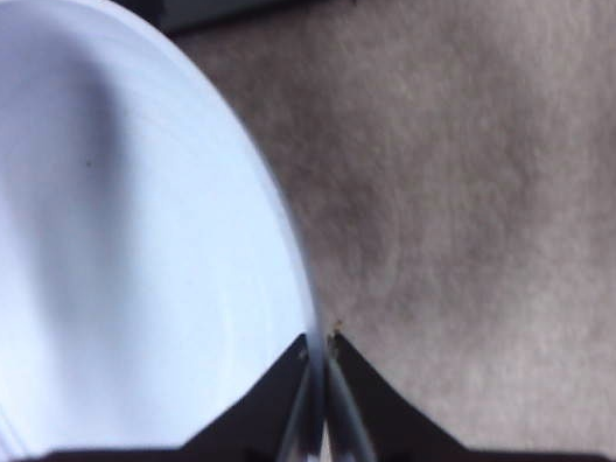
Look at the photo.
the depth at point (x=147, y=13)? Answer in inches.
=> 11.8
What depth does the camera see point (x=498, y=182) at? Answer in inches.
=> 7.9
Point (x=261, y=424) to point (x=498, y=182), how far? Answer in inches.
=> 5.8
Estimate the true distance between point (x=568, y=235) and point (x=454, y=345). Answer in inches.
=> 2.4
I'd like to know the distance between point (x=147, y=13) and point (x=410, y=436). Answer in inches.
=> 11.3
